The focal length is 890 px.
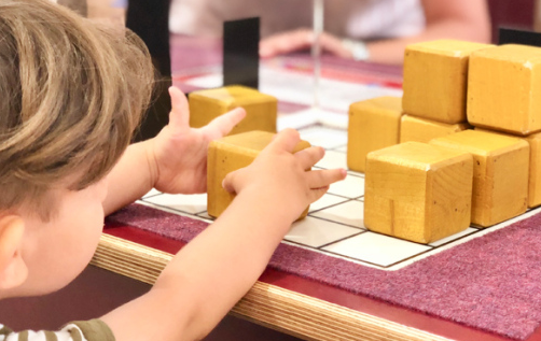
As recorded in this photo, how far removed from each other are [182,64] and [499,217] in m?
0.49

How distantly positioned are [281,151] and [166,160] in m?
0.15

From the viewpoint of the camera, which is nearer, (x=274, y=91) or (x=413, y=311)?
(x=413, y=311)

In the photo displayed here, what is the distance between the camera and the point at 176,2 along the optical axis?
1.16m

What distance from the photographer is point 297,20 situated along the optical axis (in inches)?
52.4

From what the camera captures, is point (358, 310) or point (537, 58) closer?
point (358, 310)

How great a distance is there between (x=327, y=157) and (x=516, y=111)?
0.93ft

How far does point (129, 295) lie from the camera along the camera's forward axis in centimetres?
93

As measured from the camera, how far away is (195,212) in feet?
2.92

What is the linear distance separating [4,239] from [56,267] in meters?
0.06

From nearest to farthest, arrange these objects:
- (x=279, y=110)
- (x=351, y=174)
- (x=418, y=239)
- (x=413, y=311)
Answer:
(x=413, y=311) → (x=418, y=239) → (x=351, y=174) → (x=279, y=110)

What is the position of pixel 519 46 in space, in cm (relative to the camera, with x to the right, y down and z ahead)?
(25, -12, 90)

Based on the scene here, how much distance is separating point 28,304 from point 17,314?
0.03 meters

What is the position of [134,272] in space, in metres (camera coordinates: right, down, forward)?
(-0.12, 0.09, 0.80)

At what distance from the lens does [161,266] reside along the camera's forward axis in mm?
770

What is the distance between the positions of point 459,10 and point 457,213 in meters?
0.43

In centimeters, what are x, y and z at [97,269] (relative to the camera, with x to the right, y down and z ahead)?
(-18, 11, 95)

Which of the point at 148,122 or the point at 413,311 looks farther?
the point at 148,122

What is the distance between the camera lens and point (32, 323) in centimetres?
108

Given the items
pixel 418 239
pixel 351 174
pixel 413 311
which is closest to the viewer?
pixel 413 311

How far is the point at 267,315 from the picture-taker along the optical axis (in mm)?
710

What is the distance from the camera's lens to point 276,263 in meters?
0.75

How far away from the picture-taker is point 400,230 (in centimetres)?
79
